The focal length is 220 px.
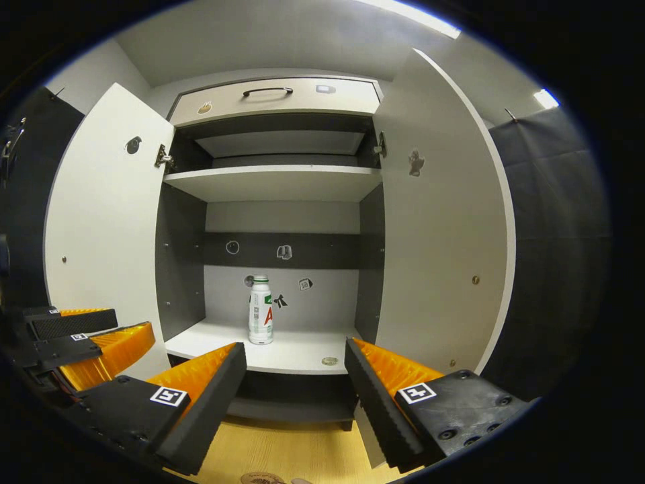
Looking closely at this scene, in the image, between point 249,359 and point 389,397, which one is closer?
point 389,397

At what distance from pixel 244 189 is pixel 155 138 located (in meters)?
0.274

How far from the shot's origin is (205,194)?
1.708ft

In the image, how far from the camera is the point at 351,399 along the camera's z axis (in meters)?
0.466

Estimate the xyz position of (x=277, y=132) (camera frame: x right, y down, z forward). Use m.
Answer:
(-0.108, -0.326, 0.488)

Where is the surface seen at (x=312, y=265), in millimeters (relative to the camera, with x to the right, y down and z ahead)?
(-28, 79, 624)

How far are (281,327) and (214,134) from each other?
2.143ft

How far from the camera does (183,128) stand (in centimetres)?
36.7

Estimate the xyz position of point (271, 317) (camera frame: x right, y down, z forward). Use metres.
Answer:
(-0.121, 0.210, 0.484)

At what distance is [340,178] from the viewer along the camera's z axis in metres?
0.440

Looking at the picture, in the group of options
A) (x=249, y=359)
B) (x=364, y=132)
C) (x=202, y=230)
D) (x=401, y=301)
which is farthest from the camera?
(x=202, y=230)

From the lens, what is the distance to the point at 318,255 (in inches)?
24.72

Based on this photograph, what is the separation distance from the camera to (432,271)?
9.20 inches

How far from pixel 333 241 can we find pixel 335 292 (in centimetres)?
17.0

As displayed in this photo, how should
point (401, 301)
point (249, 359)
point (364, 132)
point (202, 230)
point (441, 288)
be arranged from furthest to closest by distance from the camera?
point (202, 230) → point (364, 132) → point (249, 359) → point (401, 301) → point (441, 288)

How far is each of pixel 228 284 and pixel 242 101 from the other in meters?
0.582

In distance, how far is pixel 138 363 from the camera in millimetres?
230

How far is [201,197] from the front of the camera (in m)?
0.548

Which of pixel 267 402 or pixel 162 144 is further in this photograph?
pixel 267 402

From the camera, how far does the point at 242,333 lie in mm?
516

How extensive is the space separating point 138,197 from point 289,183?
1.083 ft

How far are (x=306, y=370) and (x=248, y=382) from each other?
12.11 inches

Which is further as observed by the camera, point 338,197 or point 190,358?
point 338,197
